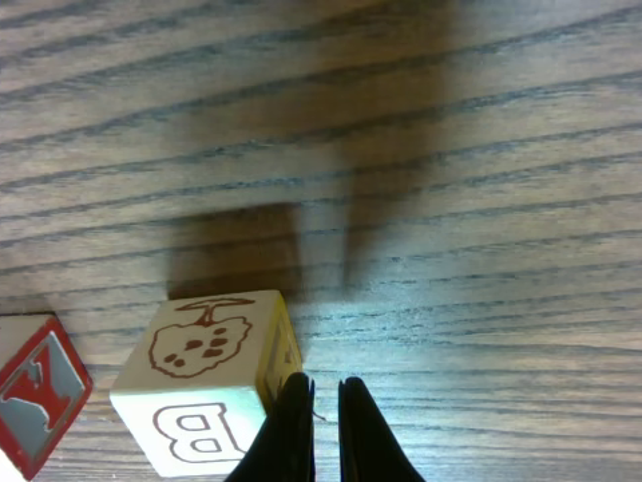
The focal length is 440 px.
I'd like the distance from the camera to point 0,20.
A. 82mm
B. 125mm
A

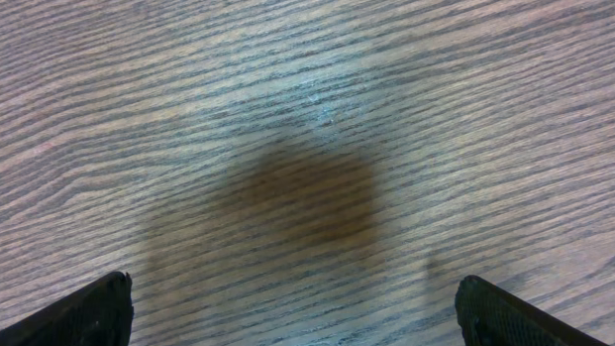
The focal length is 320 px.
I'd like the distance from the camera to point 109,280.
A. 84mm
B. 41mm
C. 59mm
A

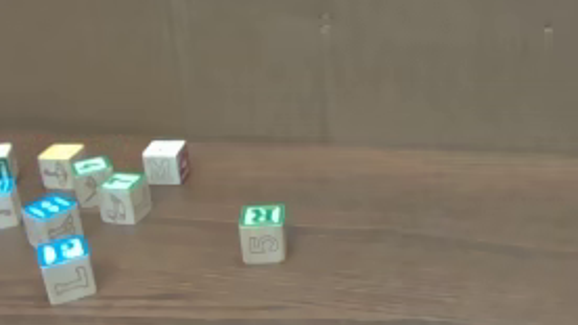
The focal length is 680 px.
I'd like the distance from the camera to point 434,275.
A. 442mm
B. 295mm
A

